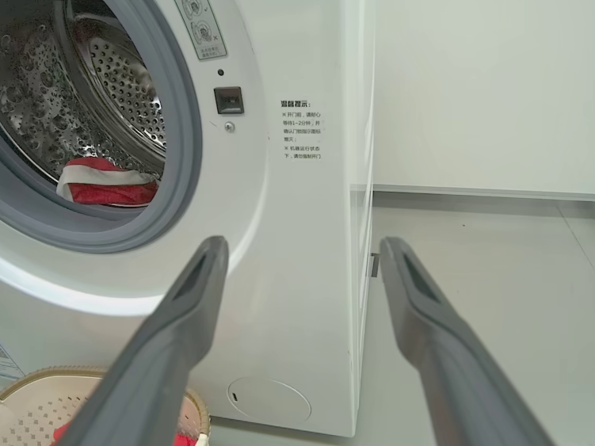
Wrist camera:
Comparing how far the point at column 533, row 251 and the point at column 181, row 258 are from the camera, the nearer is the point at column 181, row 258.
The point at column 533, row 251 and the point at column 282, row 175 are twenty-eight inches apart.
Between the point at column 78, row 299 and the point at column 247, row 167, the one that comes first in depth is the point at column 247, row 167.
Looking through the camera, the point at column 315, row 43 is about nine inches away.
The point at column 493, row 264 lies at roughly thirty inches from the camera.
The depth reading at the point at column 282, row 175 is eleven inches.
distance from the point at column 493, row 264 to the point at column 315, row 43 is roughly twenty-seven inches
